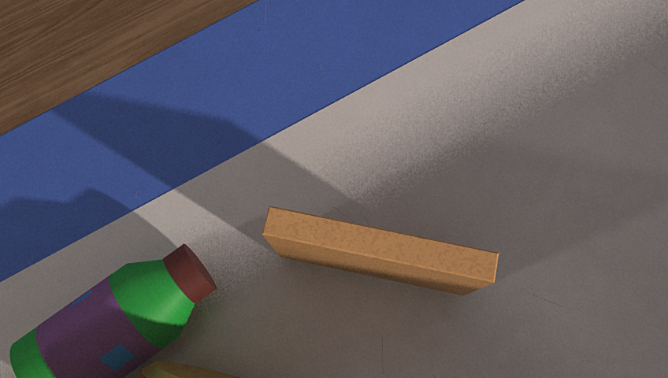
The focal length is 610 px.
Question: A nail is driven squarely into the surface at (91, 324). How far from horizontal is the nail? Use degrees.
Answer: 85

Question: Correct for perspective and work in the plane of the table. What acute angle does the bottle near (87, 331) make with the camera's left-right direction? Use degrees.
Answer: 36

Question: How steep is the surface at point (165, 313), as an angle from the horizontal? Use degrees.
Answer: 48

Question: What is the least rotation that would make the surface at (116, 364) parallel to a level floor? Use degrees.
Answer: 54

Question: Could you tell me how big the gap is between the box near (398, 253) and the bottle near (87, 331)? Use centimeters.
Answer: 3.7

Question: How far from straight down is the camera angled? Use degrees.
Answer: 14

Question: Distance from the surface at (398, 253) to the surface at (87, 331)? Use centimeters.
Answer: 15.6

